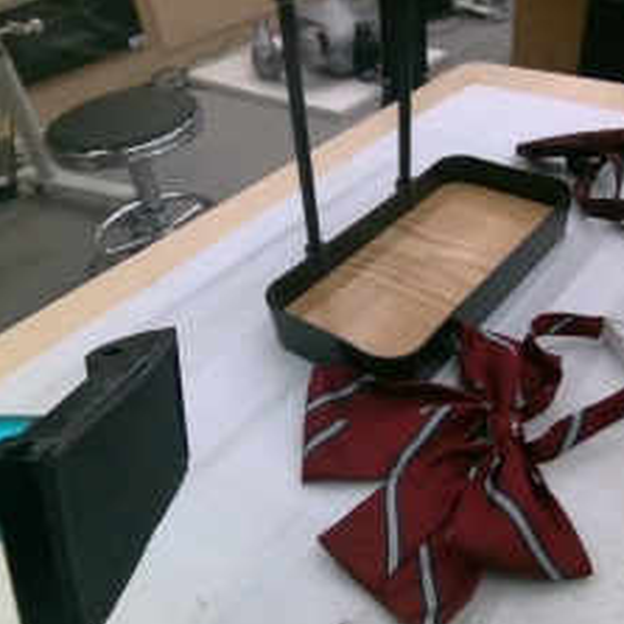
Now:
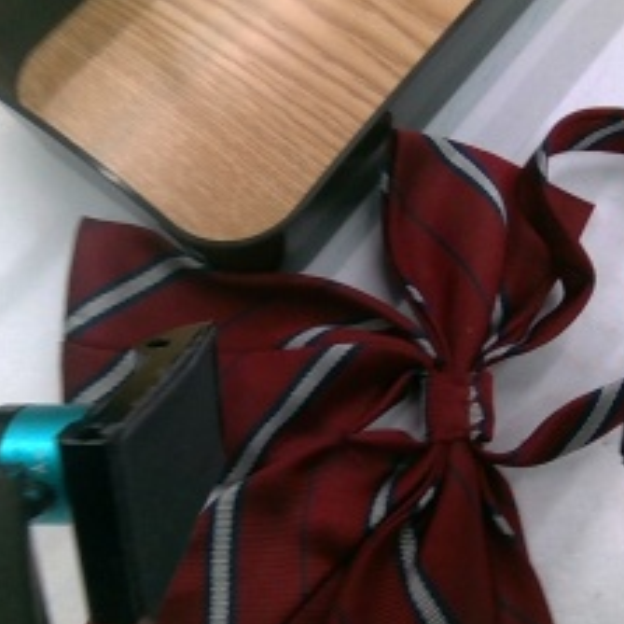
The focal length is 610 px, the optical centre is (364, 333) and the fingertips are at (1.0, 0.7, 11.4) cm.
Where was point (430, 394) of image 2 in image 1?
[492, 422]
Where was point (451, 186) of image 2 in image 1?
[490, 345]
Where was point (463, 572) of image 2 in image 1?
[520, 493]
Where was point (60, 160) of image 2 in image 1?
[293, 352]
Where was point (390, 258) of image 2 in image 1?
[464, 373]
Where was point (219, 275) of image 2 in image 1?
[384, 382]
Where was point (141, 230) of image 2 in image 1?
[343, 369]
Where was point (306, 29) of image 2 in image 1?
[412, 296]
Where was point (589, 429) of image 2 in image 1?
[572, 436]
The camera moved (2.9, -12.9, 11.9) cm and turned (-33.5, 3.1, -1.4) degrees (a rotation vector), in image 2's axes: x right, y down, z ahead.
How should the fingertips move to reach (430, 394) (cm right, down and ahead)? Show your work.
In image 1: (492, 422)
Lens distortion: small
Corrected for the turn = (492, 422) rotated by (33.5, -3.1, 1.4) degrees = (469, 50)
Shift in y = 50 - 394 = -344 px
Pixels from centre = 50 - 333 = -283 px
Depth = (focal length * move down - pixels from centre * move ahead) / shift = (610 * (-12.9) - (-283) * 11.9) / (-344) = (-7869 - (-3367.7)) / (-344) = -4501.3 / (-344) = 13.1 cm
Right of the camera = (x - centre x) * depth / focal length = (430 - 364) * 13.1 / 610 = 1.4 cm
Down from the camera = (y - centre y) * depth / focal length = (394 - 333) * 13.1 / 610 = 1.3 cm
From the fingertips = (right, down, depth) - fingertips = (1.4, 1.3, 13.1) - (1.0, 0.7, 11.4) = (0.4, 0.6, 1.7) cm
Is that point where the fingertips would close? maybe
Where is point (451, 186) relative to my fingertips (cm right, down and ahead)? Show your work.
In image 1: (490, 345)
Lens distortion: small
Corrected for the turn = (490, 345) rotated by (33.5, -3.1, 1.4) degrees = (479, -48)
Shift in y = -48 - 186 = -234 px
Pixels from centre = -48 - 333 = -381 px
Depth = (focal length * move down - pixels from centre * move ahead) / shift = (610 * (-12.9) - (-381) * 11.9) / (-234) = (-7869 - (-4533.9)) / (-234) = -3335.1 / (-234) = 14.3 cm
Right of the camera = (x - centre x) * depth / focal length = (451 - 364) * 14.3 / 610 = 2.0 cm
Down from the camera = (y - centre y) * depth / focal length = (186 - 333) * 14.3 / 610 = -3.4 cm
From the fingertips = (right, down, depth) - fingertips = (2.0, -3.4, 14.3) - (1.0, 0.7, 11.4) = (1.0, -4.1, 2.9) cm
Is that point where the fingertips would close? no
